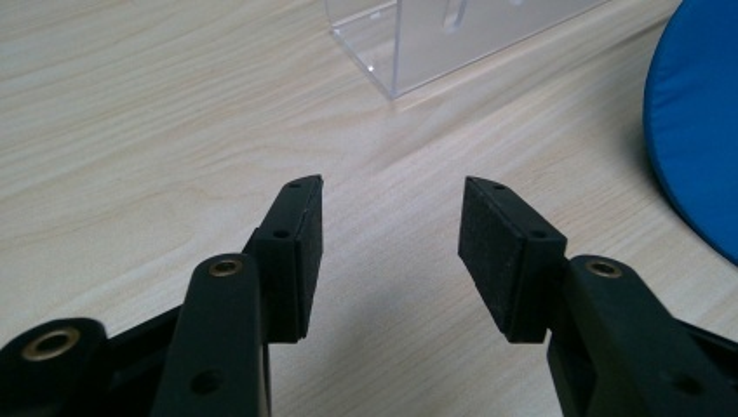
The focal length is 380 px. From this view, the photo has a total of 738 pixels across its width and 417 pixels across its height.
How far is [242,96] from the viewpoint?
0.186m

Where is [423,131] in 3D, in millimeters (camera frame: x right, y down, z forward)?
(25, -36, 174)

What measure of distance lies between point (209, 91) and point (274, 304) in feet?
0.482

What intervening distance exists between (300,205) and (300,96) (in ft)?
0.368

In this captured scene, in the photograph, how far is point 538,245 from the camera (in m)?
0.075

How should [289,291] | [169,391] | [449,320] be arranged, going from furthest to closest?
[449,320], [289,291], [169,391]

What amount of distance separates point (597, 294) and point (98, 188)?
0.183 meters

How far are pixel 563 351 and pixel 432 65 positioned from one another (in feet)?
0.473

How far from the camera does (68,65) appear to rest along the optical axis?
19.8cm

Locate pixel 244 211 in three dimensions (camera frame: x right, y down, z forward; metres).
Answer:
(-0.051, 0.001, 0.154)

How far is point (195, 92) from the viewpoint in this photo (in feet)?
0.616

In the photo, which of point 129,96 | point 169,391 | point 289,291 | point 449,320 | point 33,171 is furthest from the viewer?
point 129,96

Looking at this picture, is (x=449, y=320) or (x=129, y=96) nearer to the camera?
(x=449, y=320)

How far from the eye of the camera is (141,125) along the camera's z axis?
0.581 feet

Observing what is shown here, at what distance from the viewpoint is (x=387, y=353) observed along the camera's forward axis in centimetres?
12.6

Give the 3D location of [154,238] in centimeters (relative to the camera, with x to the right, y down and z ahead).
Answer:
(-8.5, 1.2, 14.8)

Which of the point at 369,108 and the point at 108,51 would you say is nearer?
the point at 369,108

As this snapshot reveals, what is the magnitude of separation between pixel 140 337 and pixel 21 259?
121mm

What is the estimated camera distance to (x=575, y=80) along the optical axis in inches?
7.48

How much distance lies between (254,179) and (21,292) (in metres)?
0.092

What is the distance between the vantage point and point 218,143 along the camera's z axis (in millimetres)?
171

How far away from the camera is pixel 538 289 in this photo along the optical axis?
0.078 metres

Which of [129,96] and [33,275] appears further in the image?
[129,96]
